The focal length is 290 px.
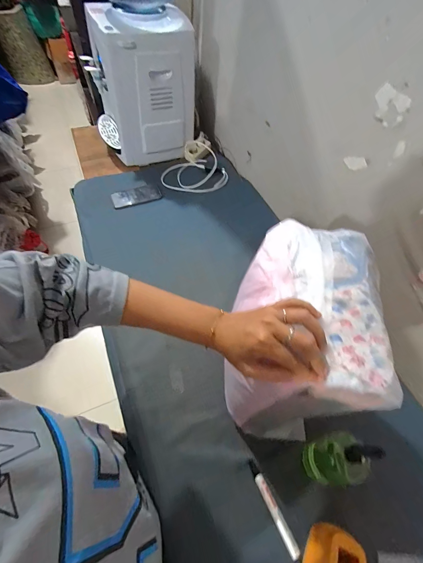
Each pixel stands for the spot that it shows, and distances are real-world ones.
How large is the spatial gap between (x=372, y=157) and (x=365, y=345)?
1.452ft

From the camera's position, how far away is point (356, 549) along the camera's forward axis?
465mm

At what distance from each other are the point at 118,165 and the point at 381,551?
130.2 cm

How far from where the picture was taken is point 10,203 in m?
1.647

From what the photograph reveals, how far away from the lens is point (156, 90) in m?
0.944

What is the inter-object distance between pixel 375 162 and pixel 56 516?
27.15 inches

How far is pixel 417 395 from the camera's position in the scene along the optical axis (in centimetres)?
66.0

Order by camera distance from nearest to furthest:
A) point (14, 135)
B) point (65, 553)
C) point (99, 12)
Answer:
point (65, 553), point (99, 12), point (14, 135)

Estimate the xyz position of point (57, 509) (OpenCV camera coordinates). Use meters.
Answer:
(-0.107, 0.158, 0.212)

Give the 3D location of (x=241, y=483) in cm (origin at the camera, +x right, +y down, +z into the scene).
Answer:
(5.6, 37.1, 55.1)

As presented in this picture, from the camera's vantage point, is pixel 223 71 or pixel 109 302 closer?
pixel 109 302

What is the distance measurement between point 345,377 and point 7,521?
11.79 inches

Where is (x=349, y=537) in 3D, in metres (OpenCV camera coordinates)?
(0.221, 0.409, 0.479)

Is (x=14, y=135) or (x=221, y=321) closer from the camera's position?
(x=221, y=321)

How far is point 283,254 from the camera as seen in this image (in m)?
0.409

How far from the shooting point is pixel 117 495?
29.2cm

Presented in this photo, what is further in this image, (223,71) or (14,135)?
(14,135)

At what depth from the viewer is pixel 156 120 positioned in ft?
3.321

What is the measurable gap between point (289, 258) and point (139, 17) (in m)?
0.937

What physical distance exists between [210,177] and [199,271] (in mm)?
359

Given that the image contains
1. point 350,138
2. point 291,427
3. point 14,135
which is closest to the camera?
point 291,427

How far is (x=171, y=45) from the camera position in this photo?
849mm

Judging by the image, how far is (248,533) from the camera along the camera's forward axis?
1.675 feet
